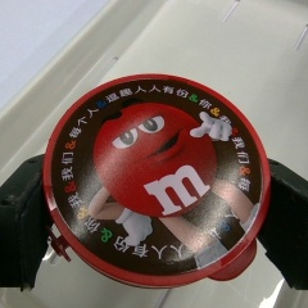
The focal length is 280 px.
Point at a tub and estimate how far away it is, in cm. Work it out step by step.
Position in the image: (157, 176)
Endpoints: (42, 180), (269, 180)
Apparent size = 269 - 42 = 227 px
Real size ≈ 5.6 cm
Distance = focal length * real size / apparent size = 280 * 5.6 / 227 = 6.9 cm
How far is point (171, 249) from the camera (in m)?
0.062
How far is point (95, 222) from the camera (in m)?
0.064
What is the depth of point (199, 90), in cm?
7.8
